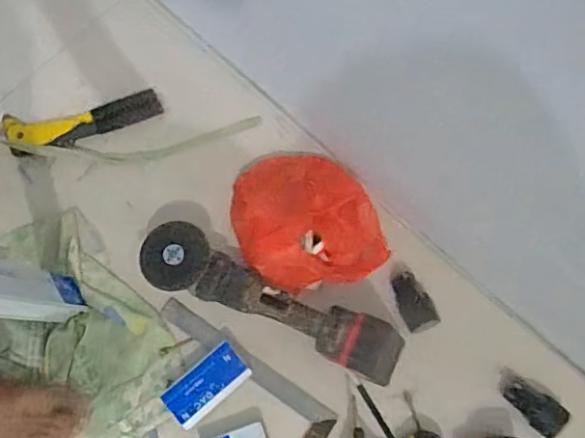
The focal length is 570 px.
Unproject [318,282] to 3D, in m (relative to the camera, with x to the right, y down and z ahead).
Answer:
(0.039, 0.095, 0.861)

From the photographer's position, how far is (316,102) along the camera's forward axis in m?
0.887

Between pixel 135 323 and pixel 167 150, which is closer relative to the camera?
pixel 135 323

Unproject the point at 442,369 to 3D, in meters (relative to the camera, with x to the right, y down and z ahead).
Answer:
(0.222, 0.222, 0.845)

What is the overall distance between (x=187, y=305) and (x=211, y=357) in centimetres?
9.3

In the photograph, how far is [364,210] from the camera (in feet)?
2.776

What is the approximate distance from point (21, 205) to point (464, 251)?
2.304 ft

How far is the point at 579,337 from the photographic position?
820 millimetres

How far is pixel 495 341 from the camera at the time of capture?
0.841 m

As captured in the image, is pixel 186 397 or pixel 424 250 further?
pixel 424 250

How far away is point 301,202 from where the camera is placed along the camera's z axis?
859 millimetres

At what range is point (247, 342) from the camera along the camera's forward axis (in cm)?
85.1

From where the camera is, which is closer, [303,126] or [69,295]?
[69,295]

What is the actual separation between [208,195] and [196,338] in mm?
228

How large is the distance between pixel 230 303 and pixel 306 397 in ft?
0.583

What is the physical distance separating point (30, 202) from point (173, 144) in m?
0.246

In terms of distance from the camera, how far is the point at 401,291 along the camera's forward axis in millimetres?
841

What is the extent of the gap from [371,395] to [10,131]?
70.5 cm

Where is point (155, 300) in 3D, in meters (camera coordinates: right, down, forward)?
(-0.207, 0.124, 0.863)

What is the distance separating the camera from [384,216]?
0.905 metres

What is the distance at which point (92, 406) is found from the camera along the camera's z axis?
2.697ft
